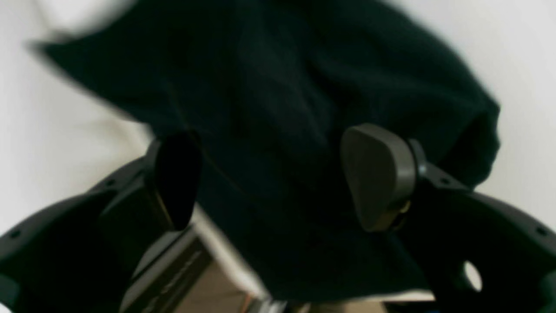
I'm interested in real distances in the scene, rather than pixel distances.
How much is the distance from point (398, 152) to point (475, 24)? Reply in plain English. Approximately 100 millimetres.
Quick one: point (398, 152) or point (532, 110), which is farther out from the camera? Reply in plain English. Point (532, 110), I'd say.
i need the depth for point (405, 26)
Reply in plain English. 114 millimetres from the camera.
Measure point (497, 107) to point (411, 28), straight line. Reply in plain English. Close to 63 millimetres.
How far away from the viewer does point (411, 28) sit? Reply in plain English. Estimated at 114 millimetres.
Tell me the distance between the camera and point (475, 24). Reply in plain English. I'd say 115 millimetres.
At what distance from the camera does point (421, 55) appear? Reply in plain English. Depth: 111 millimetres.
